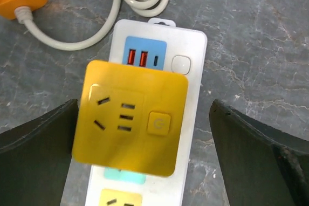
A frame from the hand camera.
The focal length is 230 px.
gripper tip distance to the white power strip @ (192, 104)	5.6 cm
